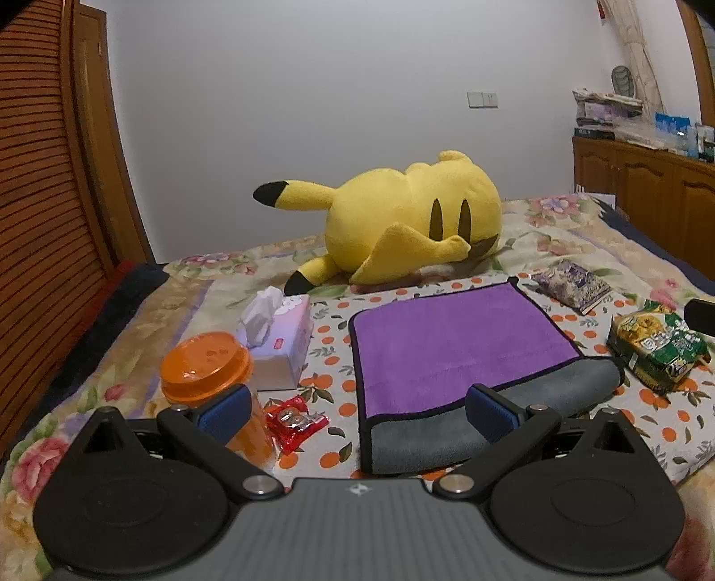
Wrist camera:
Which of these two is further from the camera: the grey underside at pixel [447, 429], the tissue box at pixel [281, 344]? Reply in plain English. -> That would be the tissue box.
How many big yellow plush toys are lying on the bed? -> One
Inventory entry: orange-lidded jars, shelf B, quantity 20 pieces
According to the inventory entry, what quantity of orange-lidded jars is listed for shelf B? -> 20 pieces
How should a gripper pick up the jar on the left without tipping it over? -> Grip around its body, keep it upright
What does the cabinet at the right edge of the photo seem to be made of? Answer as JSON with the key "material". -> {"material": "wood"}
